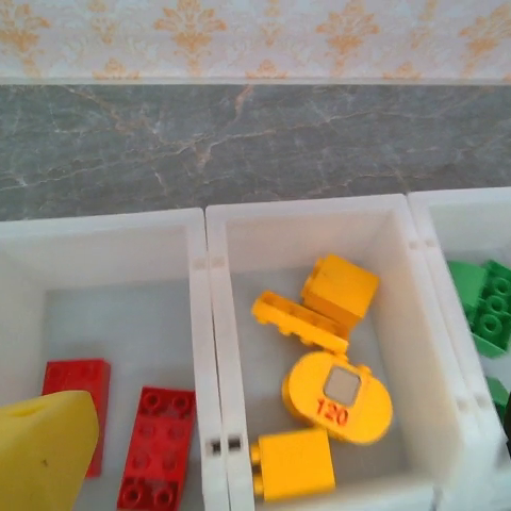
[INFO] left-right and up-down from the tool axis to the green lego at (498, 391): right by 13 cm / down by 12 cm
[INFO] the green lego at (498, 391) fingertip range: 22 cm
